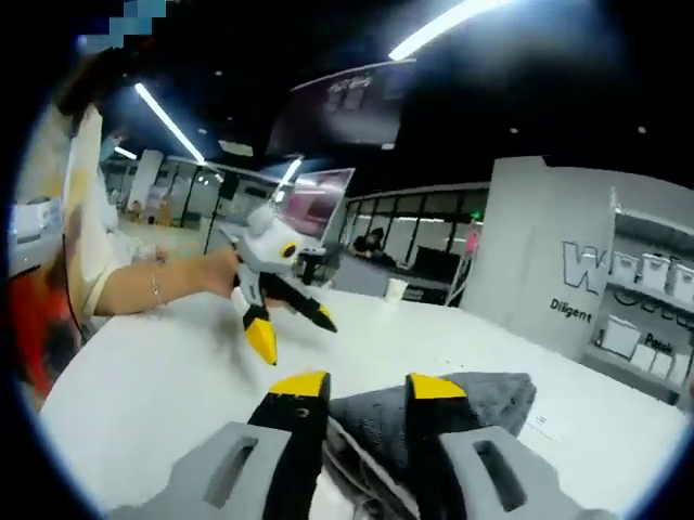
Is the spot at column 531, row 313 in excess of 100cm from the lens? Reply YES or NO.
YES.
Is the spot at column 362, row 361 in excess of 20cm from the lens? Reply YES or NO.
YES.
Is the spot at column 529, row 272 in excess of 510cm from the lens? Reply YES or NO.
NO.
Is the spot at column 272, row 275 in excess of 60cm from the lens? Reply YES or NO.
NO.
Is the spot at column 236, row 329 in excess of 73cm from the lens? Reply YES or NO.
NO.
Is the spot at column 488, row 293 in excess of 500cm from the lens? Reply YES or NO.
NO.
